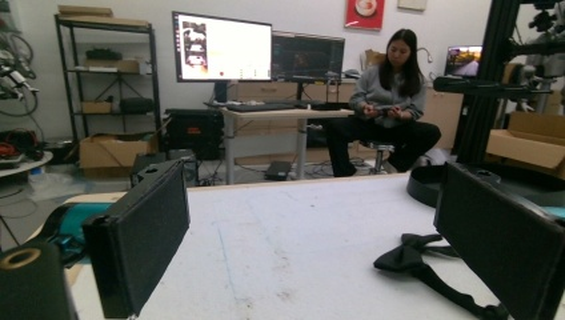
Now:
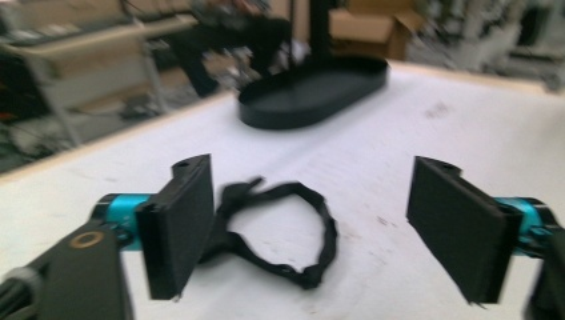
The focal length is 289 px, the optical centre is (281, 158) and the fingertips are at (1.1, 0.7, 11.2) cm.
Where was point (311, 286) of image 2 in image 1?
out of view
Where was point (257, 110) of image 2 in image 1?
[429, 188]
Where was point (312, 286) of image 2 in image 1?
out of view
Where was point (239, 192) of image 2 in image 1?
[419, 240]
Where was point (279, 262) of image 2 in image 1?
[465, 292]
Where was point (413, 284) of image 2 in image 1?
out of view
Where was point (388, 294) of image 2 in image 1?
out of view
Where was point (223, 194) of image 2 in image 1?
[402, 238]
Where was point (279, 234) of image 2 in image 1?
[455, 279]
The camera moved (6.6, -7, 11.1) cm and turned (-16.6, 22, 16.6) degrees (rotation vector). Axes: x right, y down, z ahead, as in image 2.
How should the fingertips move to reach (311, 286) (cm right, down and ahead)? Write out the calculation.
Same point in image 1: out of view, so can't triangulate
Depth ≈ 18.2 cm
Right of the camera = (x - centre x) · depth / focal length = (311 - 281) · 18.2 / 289 = 1.9 cm
Down from the camera = (y - centre y) · depth / focal length = (286 - 158) · 18.2 / 289 = 8.1 cm
Offset = (right, down, depth) - fingertips = (1.9, 8.1, 18.2) - (1.1, 0.7, 11.2) = (0.8, 7.4, 7.0) cm
Between the fingers? no
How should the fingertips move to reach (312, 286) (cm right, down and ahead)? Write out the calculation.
Same point in image 1: out of view, so can't triangulate
Depth ≈ 18.2 cm
Right of the camera = (x - centre x) · depth / focal length = (312 - 281) · 18.2 / 289 = 2.0 cm
Down from the camera = (y - centre y) · depth / focal length = (286 - 158) · 18.2 / 289 = 8.1 cm
Offset = (right, down, depth) - fingertips = (2.0, 8.1, 18.2) - (1.1, 0.7, 11.2) = (0.9, 7.4, 7.0) cm
Between the fingers? no
